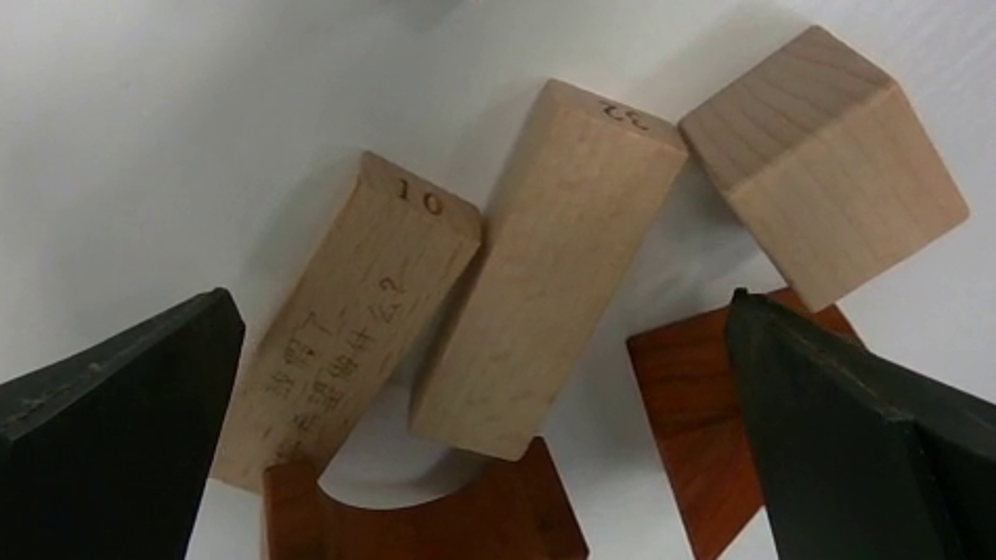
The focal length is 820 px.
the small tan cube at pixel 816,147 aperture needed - 3 cm
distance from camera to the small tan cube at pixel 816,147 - 12 cm
